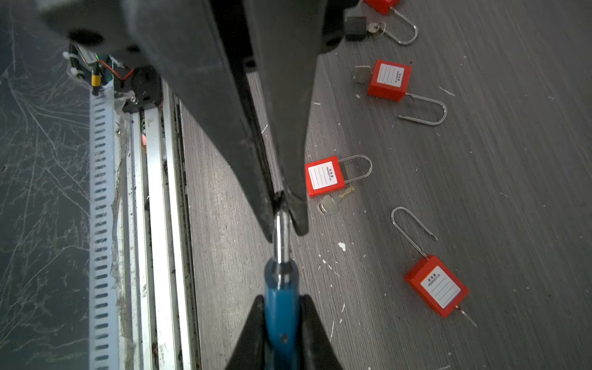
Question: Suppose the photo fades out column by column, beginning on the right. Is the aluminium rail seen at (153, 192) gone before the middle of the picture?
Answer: no

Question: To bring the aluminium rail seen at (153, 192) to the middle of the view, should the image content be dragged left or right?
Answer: right

